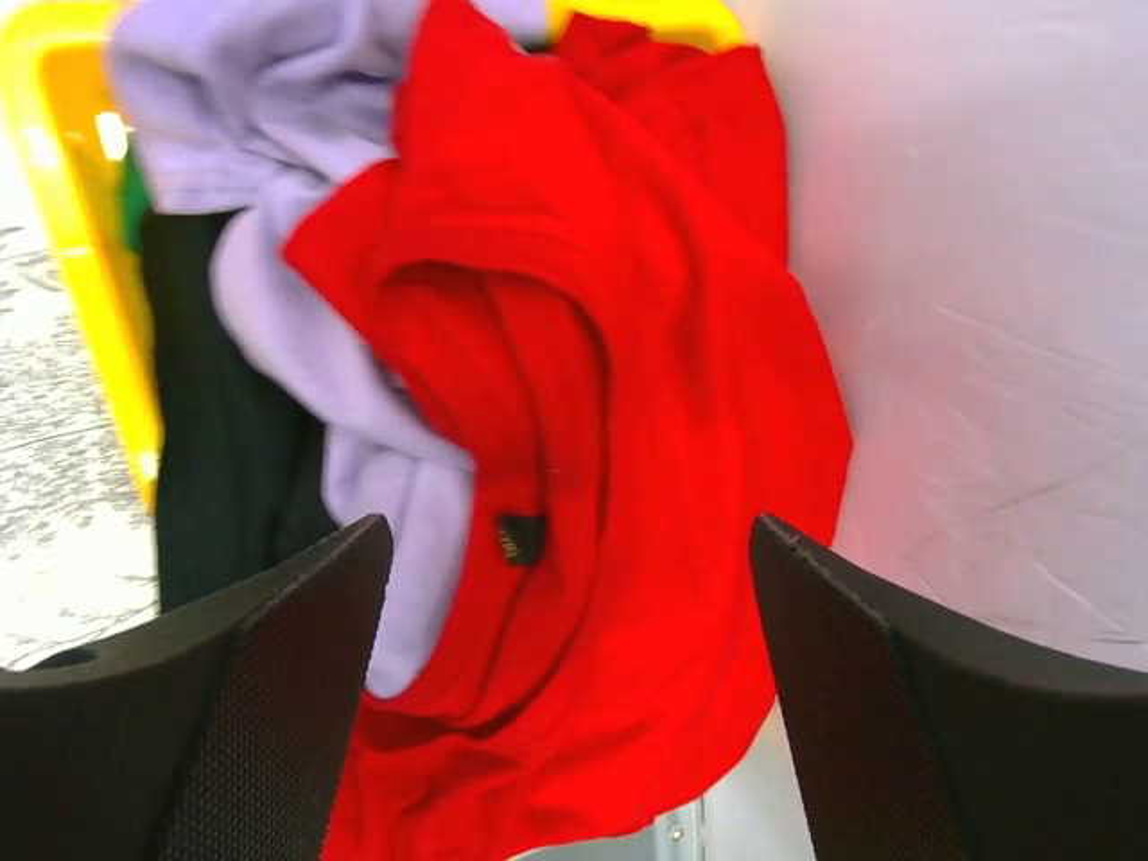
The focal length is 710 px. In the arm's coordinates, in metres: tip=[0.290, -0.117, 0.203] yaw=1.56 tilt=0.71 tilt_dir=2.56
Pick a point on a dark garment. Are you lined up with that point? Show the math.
Dark garment: at (241, 510)
Going straight down, the gripper lands at: (497, 464)
Error right in the image ≈ -0.067 m
Error up in the image ≈ -0.028 m
Image right, in the arm's axes = (cos(yaw), sin(yaw)) = (cos(1.56), sin(1.56)) = (0.011, 1.000)
Image up, in the arm's axes = (-sin(yaw), cos(yaw)) = (-1.000, 0.011)
Move = error right × image right + error up × image up = -0.067 × (0.011, 1.000) + (-0.028) × (-1.000, 0.011) = (0.027, -0.067) m
Goal = tip + move = (0.290, -0.117) + (0.027, -0.067) = (0.317, -0.184) m
Length of the move = √(0.027² + (-0.067)²) = 0.072 m
Lined up (within 0.02 m)? 0.072 ≥ 0.02, so no
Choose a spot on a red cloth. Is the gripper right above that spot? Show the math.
Red cloth: at (560, 260)
Going straight down, the gripper lands at: (497, 464)
Error right in the image ≈ 0.016 m
Error up in the image ≈ 0.053 m
Image right, in the arm's axes = (cos(yaw), sin(yaw)) = (cos(1.56), sin(1.56)) = (0.011, 1.000)
Image up, in the arm's axes = (-sin(yaw), cos(yaw)) = (-1.000, 0.011)
Move = error right × image right + error up × image up = 0.016 × (0.011, 1.000) + 0.053 × (-1.000, 0.011) = (-0.053, 0.017) m
Goal = tip + move = (0.290, -0.117) + (-0.053, 0.017) = (0.237, -0.100) m
Length of the move = √((-0.053)² + 0.017²) = 0.056 m
Lined up (within 0.02 m)? 0.056 ≥ 0.02, so no
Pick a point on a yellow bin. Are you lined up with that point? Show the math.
Yellow bin: at (65, 126)
Going straight down, the gripper lands at: (497, 464)
Error right in the image ≈ -0.099 m
Error up in the image ≈ 0.090 m
Image right, in the arm's axes = (cos(yaw), sin(yaw)) = (cos(1.56), sin(1.56)) = (0.011, 1.000)
Image up, in the arm's axes = (-sin(yaw), cos(yaw)) = (-1.000, 0.011)
Move = error right × image right + error up × image up = -0.099 × (0.011, 1.000) + 0.090 × (-1.000, 0.011) = (-0.091, -0.098) m
Goal = tip + move = (0.290, -0.117) + (-0.091, -0.098) = (0.199, -0.215) m
Length of the move = √((-0.091)² + (-0.098)²) = 0.134 m
Lined up (within 0.02 m)? 0.134 ≥ 0.02, so no
